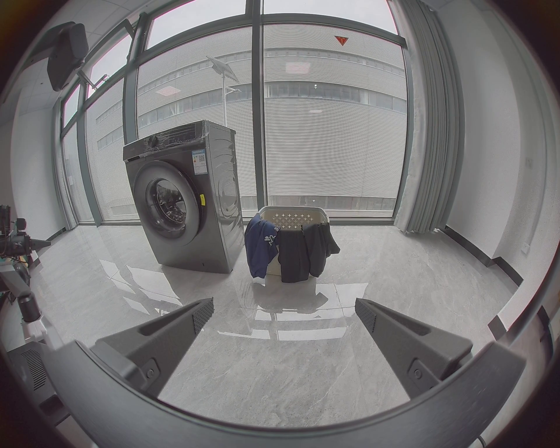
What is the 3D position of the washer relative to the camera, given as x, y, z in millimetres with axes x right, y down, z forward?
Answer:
-458, -248, 608
